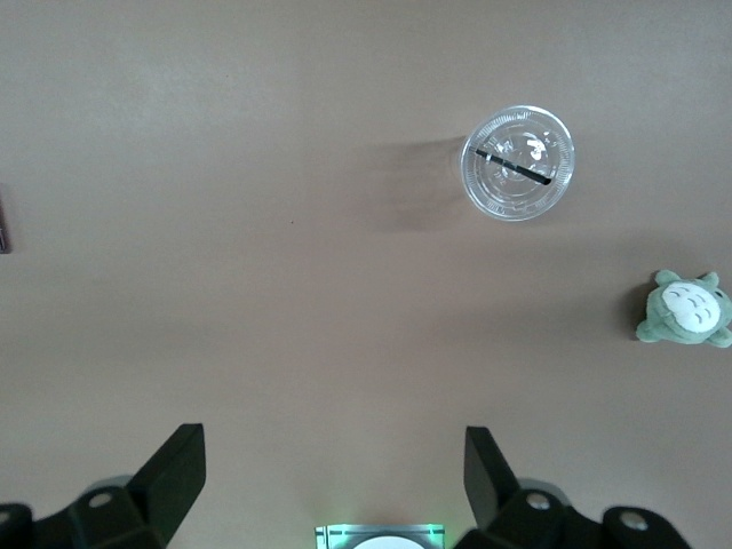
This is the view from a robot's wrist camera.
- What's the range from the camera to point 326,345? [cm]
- 58.9 cm
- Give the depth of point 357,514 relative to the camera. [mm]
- 667 mm
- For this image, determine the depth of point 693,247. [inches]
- 21.5 in
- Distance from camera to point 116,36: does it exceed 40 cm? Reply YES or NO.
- YES
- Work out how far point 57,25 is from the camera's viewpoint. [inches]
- 19.1 in
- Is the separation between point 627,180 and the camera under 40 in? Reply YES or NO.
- YES
